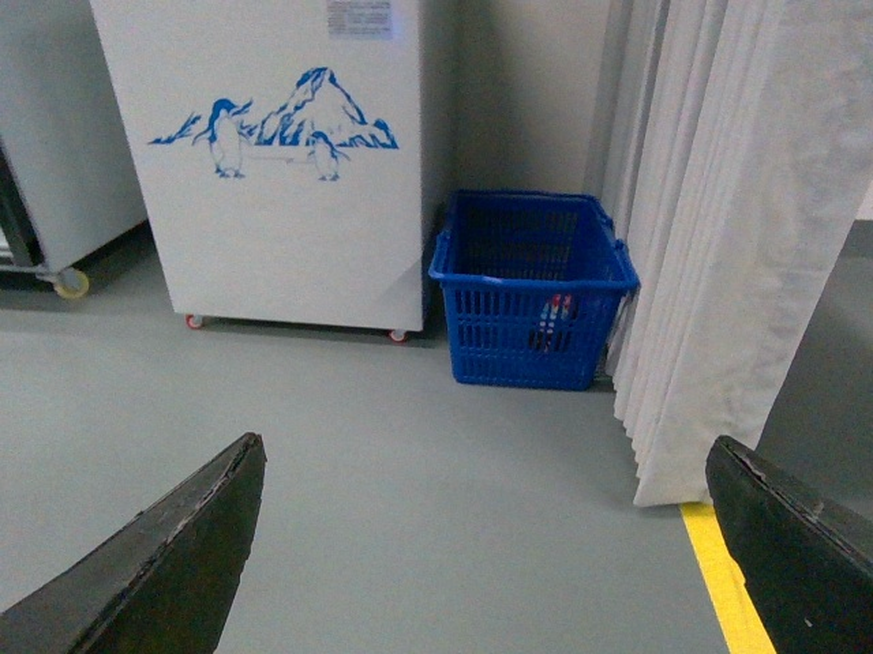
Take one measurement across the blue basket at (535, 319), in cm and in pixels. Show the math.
Actual size ≈ 28.4 cm
Edges: (443, 286), (627, 294)
Apparent size = √((627 − 443)² + (294 − 286)²) = 184 px
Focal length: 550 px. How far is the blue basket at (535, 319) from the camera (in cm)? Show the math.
Distance from the camera = focal length × actual size / apparent size = 550 × 28.4 / 184 = 84.9 cm
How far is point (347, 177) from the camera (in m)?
0.869
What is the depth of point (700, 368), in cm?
62.7
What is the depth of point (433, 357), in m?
1.081
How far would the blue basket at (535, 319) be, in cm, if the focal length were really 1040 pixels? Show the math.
Distance from the camera = focal length × actual size / apparent size = 1040 × 28.4 / 184 = 160.5 cm
